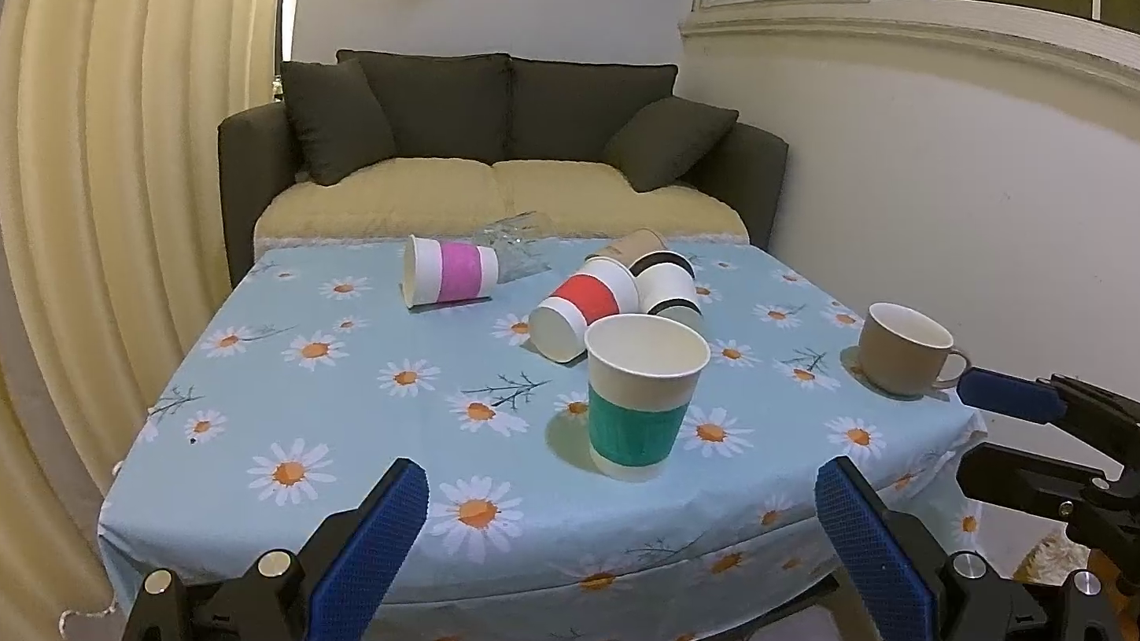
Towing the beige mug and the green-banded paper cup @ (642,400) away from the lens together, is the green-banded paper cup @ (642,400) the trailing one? yes
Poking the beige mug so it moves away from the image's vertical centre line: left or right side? left
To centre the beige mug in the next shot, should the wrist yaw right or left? right
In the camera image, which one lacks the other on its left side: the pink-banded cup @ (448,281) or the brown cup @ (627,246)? the pink-banded cup
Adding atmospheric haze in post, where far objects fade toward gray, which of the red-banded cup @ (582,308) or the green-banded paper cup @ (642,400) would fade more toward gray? the red-banded cup
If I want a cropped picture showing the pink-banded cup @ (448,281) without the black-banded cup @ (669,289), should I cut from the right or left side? right
